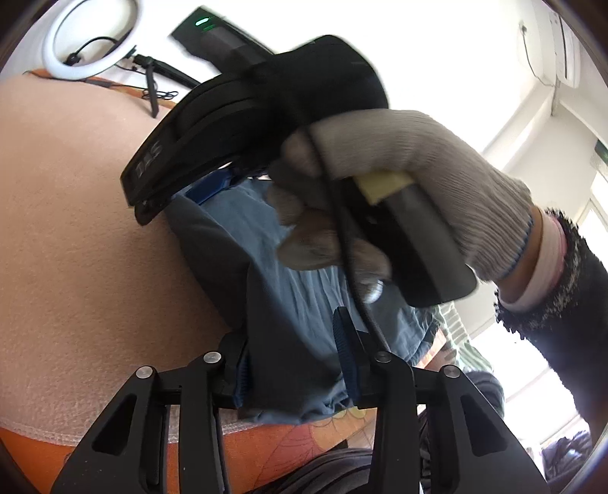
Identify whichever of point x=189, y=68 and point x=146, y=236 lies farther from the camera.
Point x=189, y=68
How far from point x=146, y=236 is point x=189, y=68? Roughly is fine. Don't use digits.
Forty-nine centimetres
